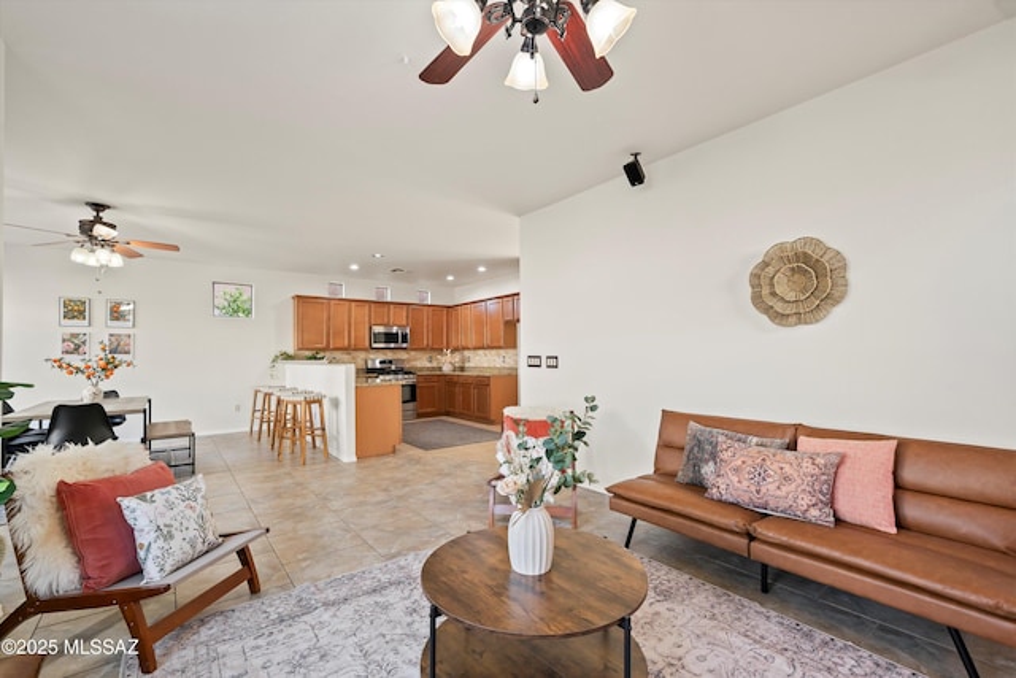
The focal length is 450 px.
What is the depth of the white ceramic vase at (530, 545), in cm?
174.5
